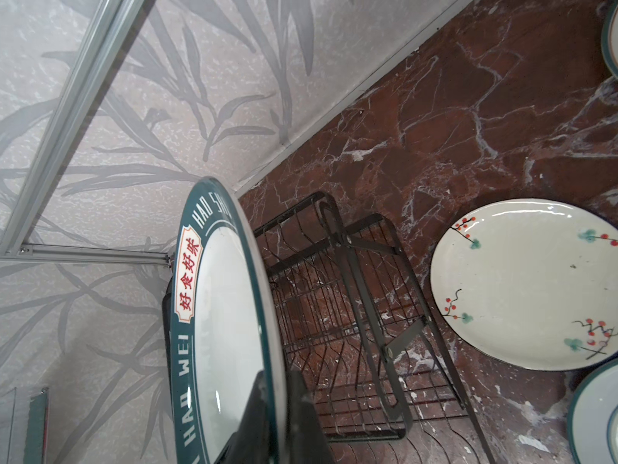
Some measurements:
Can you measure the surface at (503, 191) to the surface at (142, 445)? Just about 941 mm.
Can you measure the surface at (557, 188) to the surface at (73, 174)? Just about 792 mm.
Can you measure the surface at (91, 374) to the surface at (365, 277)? Just about 717 mm.
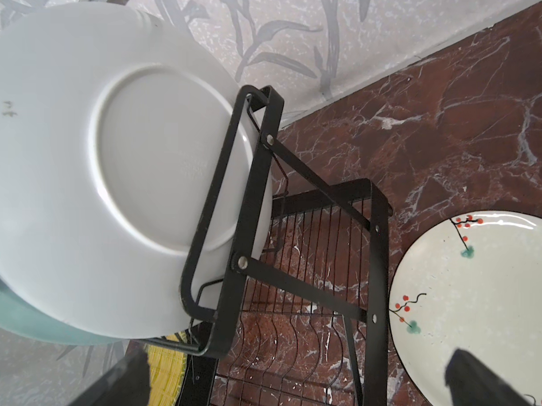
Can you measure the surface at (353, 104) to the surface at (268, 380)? Just about 452 mm.
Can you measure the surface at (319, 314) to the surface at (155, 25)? Just about 373 mm.
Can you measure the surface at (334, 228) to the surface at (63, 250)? Just about 374 mm.
